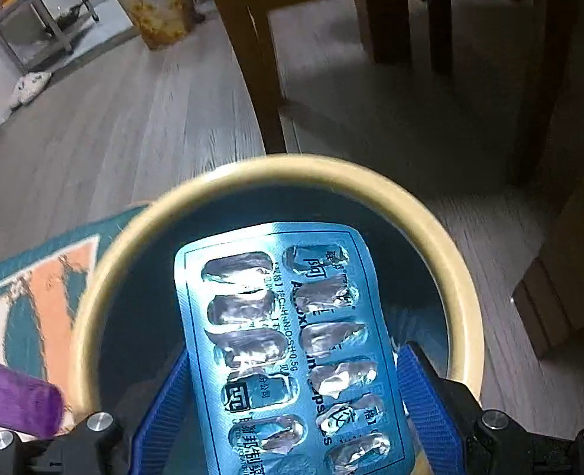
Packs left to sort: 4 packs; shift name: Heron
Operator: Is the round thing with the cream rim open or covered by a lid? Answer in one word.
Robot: Open
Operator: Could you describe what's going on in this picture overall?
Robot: A blue and silver blister pack is in front of a round, dark-blue-centred dish or bowl with a cream rim, with dark gripper parts along the bottom edge. A patterned cloth and part of a purple object show at the left. Behind are a grey wood-look floor and dark wooden furniture legs.
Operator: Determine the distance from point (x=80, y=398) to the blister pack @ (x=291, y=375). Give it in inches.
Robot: 6.9 inches
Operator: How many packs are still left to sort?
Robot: 4 packs
